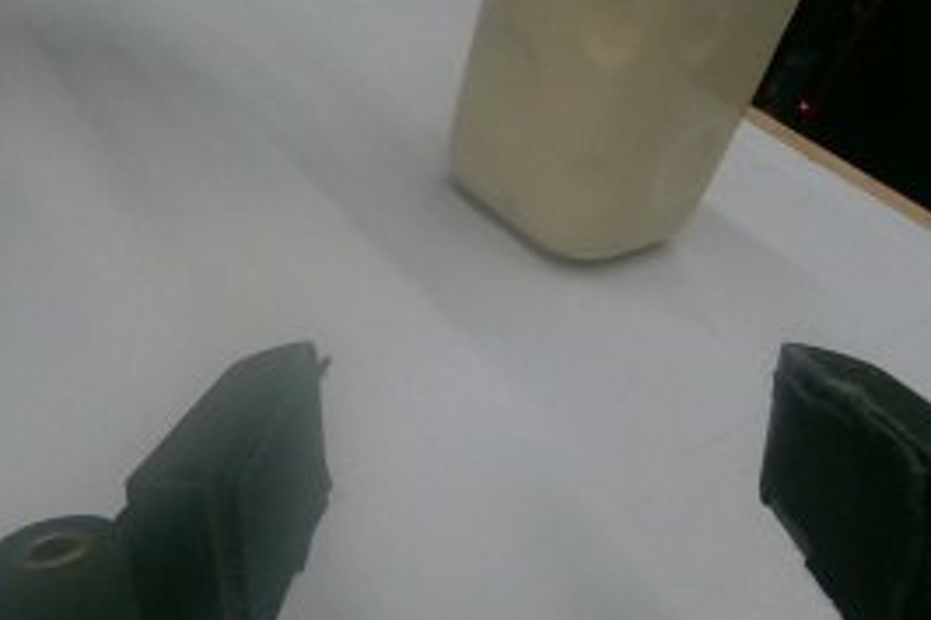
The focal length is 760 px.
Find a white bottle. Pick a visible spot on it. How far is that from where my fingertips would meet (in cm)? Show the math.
Where the fingertips would meet: at (545, 418), depth ≈ 11.2 cm
White bottle: at (624, 47), depth ≈ 21.7 cm
Ahead = object depth - fingertip depth = 21.7 - 11.2 = 10.5 cm
Right of the fingertips ≈ 3.1 cm
Down from the fingertips ≈ -10.0 cm
Distance = √(ahead² + right² + down²) = √(10.5² + 3.1² + (-10.0)²) = 14.8 cm
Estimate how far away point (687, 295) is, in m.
0.278
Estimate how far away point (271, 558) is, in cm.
8.1
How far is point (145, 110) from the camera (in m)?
0.275
